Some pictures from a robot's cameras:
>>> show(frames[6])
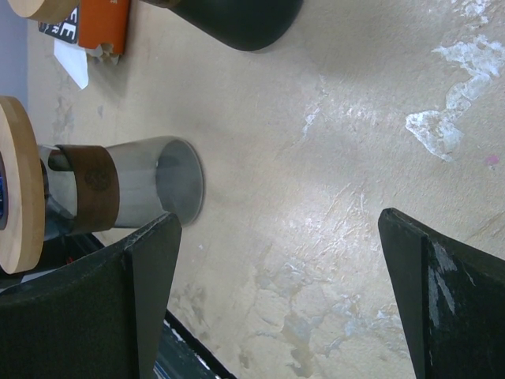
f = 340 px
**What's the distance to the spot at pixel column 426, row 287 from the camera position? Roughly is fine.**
about 10 cm

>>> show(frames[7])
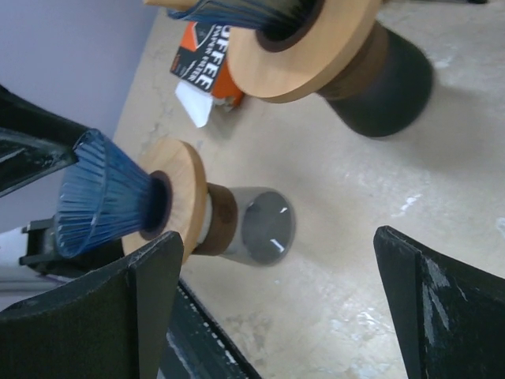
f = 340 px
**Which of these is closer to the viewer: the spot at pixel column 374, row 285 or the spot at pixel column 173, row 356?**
the spot at pixel column 374, row 285

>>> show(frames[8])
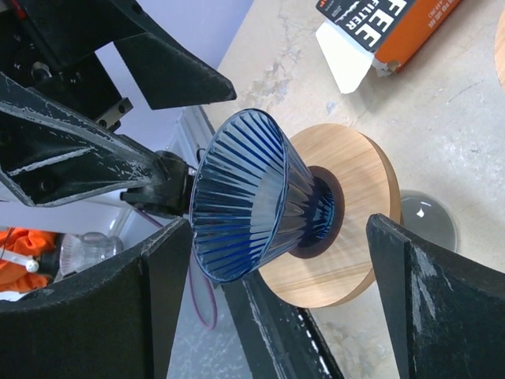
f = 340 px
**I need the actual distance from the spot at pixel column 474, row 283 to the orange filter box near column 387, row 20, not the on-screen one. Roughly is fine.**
about 31 cm

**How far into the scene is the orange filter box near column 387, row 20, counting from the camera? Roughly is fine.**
about 31 cm

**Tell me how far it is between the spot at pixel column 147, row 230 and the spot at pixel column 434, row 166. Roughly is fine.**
about 65 cm

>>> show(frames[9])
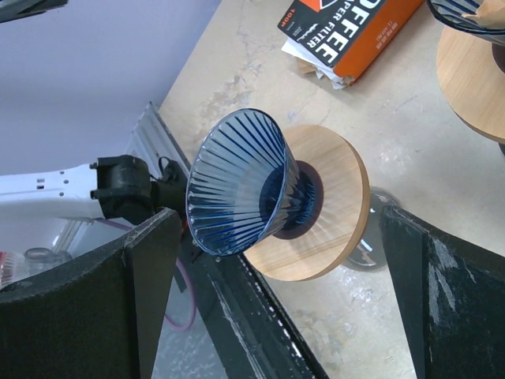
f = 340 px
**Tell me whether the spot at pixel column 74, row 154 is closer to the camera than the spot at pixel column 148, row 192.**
no

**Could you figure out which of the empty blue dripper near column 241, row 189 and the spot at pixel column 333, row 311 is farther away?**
the spot at pixel column 333, row 311

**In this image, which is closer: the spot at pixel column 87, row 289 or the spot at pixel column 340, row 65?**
the spot at pixel column 87, row 289

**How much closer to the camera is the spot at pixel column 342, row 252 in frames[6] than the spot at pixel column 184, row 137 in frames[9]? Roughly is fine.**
43 cm

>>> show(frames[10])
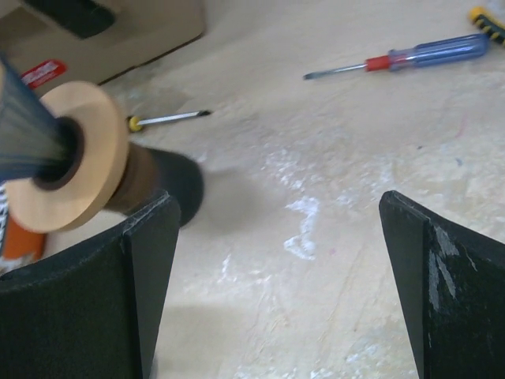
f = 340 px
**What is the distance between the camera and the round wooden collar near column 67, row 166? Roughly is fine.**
about 26 cm

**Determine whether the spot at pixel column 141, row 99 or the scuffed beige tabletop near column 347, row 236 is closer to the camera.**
the scuffed beige tabletop near column 347, row 236

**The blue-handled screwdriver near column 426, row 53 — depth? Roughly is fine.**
about 30 cm

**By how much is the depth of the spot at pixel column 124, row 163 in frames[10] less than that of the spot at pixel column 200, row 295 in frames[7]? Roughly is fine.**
20 cm

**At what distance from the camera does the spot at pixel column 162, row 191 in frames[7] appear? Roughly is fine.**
about 29 cm

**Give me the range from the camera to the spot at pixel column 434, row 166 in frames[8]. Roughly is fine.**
about 30 cm

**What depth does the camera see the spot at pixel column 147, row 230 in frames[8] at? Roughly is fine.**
about 80 cm

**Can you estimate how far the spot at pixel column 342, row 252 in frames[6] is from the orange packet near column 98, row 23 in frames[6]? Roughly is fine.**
about 33 cm

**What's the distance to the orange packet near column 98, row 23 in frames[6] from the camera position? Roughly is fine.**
about 36 cm

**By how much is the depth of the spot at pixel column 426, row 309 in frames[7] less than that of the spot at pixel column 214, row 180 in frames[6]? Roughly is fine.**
22 cm

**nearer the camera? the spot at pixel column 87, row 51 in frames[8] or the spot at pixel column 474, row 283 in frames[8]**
the spot at pixel column 474, row 283 in frames[8]

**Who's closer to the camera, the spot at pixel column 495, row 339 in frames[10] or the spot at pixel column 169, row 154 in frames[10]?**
the spot at pixel column 495, row 339 in frames[10]

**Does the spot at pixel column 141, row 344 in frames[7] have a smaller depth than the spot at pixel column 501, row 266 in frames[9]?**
no

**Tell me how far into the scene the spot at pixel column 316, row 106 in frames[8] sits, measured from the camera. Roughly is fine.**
about 44 cm

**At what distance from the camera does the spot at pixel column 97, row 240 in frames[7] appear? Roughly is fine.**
about 26 cm

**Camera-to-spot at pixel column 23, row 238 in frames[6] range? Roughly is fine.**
about 21 cm

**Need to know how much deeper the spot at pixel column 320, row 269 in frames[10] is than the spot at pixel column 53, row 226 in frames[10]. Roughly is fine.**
about 5 cm

